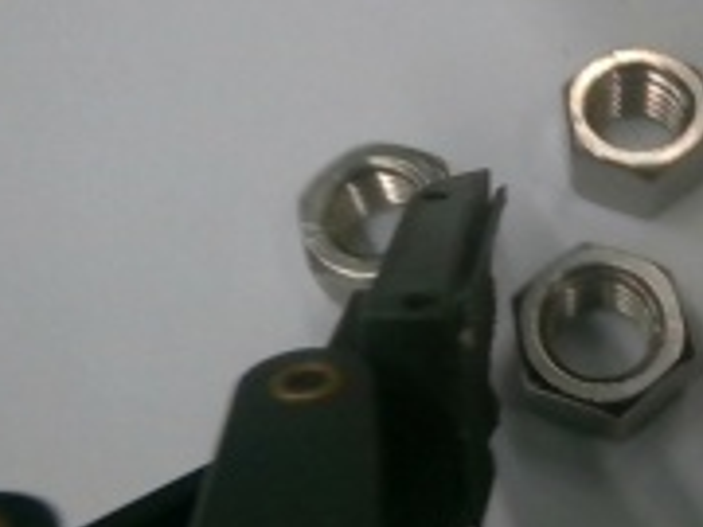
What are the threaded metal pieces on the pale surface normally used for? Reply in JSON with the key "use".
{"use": "screwing onto bolts to fasten things together"}
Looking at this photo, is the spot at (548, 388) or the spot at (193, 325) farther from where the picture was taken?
the spot at (193, 325)
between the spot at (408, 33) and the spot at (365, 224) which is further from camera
the spot at (408, 33)
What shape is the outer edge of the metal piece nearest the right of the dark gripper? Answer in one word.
Hexagonal
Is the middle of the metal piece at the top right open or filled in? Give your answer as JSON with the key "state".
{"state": "open"}
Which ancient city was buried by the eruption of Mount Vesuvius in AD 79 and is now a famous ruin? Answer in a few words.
Pompeii, in Italy
